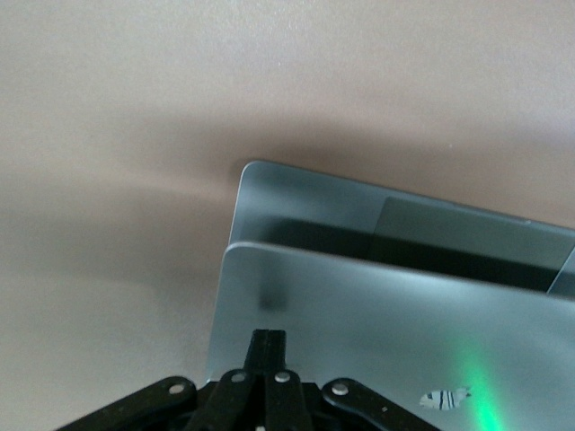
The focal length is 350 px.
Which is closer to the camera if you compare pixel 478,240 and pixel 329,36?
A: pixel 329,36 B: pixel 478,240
A

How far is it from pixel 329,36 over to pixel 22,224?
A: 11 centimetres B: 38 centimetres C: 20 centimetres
C

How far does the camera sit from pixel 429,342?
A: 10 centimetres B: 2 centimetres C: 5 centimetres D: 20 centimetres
D

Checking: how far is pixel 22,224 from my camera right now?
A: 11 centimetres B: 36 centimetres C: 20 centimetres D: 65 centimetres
C

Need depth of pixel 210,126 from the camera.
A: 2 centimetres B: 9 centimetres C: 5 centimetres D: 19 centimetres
D

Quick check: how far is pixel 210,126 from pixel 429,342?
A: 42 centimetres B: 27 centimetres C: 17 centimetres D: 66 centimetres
C

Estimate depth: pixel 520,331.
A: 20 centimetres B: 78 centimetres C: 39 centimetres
A

